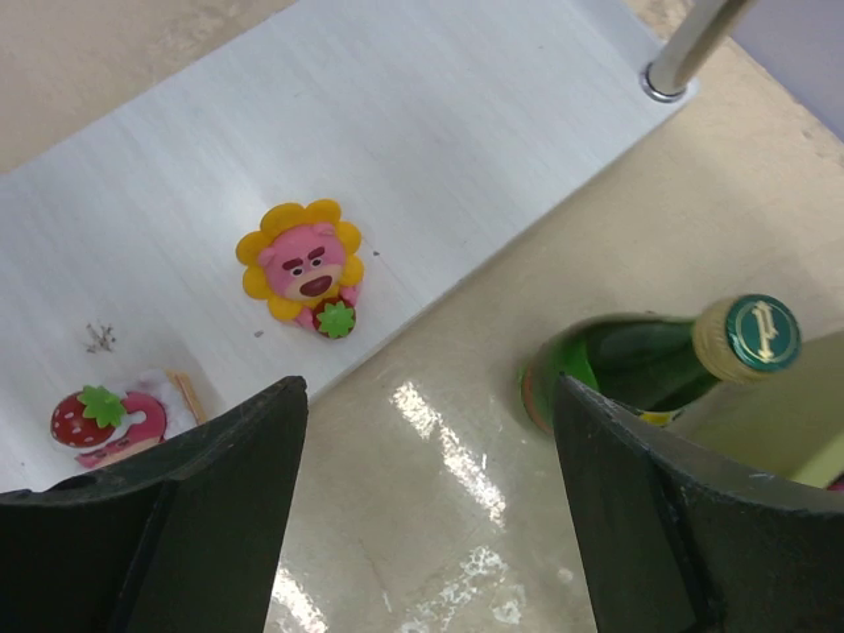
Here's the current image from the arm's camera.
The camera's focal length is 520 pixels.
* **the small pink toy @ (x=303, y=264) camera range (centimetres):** 22.2
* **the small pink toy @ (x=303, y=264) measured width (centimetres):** 5.3
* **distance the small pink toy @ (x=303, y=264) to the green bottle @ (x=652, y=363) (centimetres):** 14.7
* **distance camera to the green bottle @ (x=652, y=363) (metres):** 0.198
